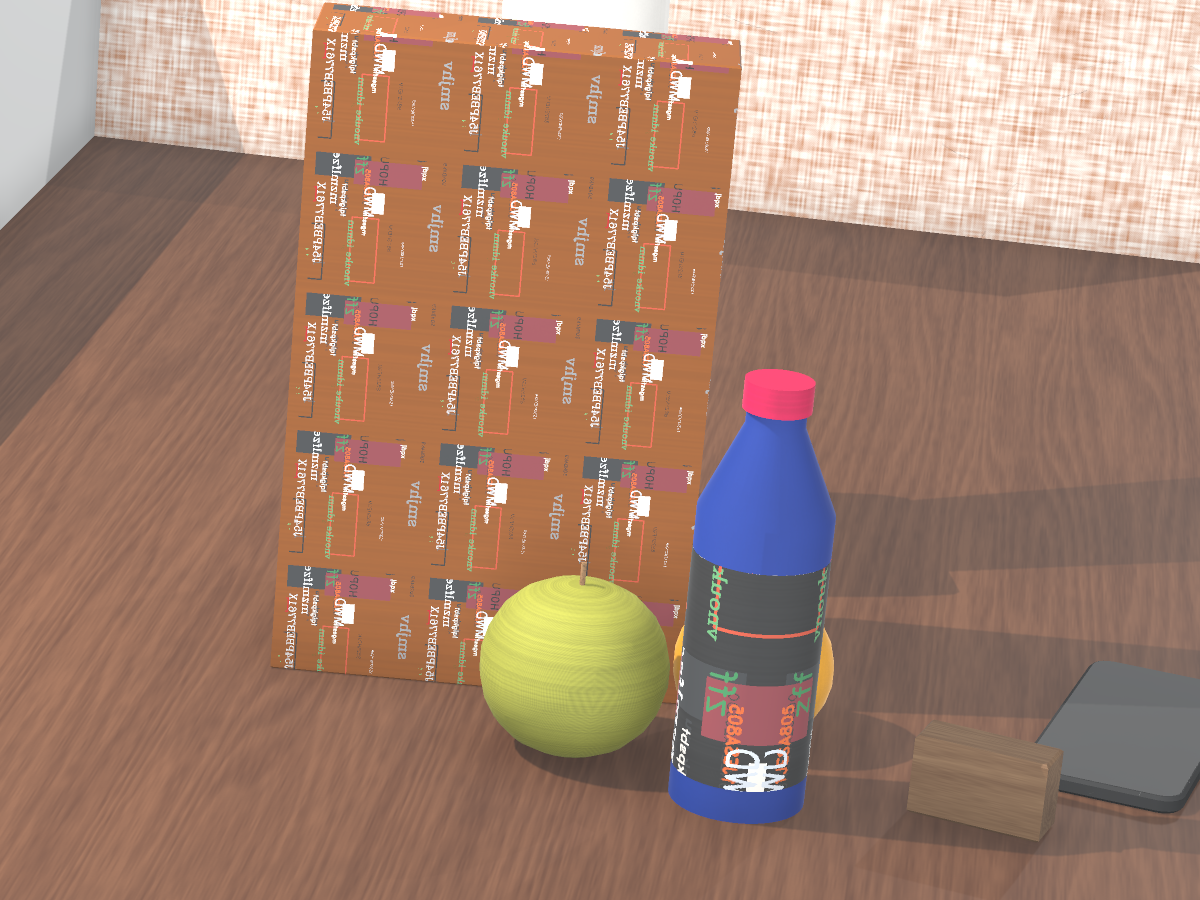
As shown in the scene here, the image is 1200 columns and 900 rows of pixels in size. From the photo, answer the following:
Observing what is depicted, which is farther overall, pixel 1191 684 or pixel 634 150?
pixel 1191 684

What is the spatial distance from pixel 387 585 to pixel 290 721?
0.08 meters

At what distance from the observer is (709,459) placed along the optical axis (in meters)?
2.21

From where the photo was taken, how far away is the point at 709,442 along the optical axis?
2.24 metres

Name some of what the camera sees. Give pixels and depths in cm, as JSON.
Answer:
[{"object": "bottle", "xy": [755, 615], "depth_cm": 171.3}, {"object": "block", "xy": [985, 780], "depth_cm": 175.3}]

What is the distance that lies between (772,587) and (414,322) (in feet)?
0.72

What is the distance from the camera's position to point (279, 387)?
89.05 inches

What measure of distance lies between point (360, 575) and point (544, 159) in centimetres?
21.4

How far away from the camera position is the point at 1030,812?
1.75 m

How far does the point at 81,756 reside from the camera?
1750 mm

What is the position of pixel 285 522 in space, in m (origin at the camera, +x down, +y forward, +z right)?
(0.033, 1.843, -0.143)

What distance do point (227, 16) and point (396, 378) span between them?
942 millimetres

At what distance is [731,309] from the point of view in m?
2.49

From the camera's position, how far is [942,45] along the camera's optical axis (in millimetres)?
2663

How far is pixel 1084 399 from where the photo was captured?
237.5 cm

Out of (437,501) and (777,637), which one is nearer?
(777,637)

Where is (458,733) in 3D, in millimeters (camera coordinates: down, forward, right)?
(127, 1811, -63)

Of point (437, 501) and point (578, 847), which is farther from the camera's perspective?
point (437, 501)
